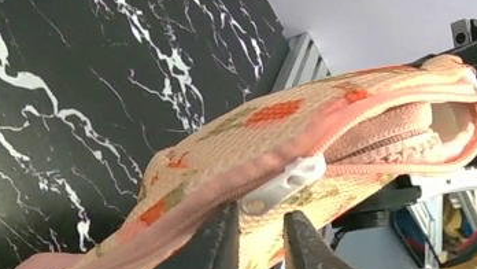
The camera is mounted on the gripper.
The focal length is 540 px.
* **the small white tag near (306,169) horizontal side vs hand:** Right
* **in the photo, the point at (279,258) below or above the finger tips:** Below
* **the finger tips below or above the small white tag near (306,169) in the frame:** Below
